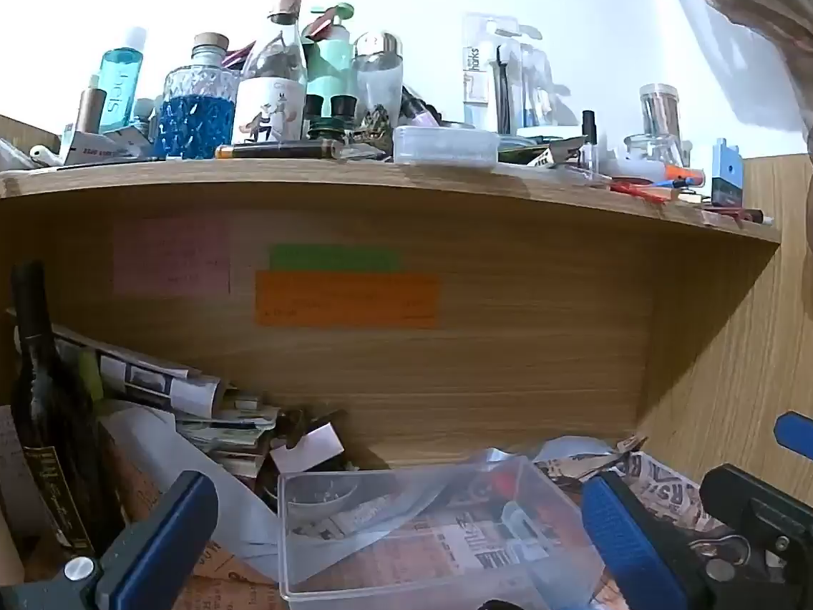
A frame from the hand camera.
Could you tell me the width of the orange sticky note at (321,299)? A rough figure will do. 6 cm
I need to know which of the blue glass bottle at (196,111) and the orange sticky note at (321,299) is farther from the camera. The orange sticky note
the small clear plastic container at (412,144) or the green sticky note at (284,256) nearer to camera The small clear plastic container
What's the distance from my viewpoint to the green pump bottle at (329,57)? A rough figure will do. 35 cm
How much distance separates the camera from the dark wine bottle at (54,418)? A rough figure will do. 24 cm
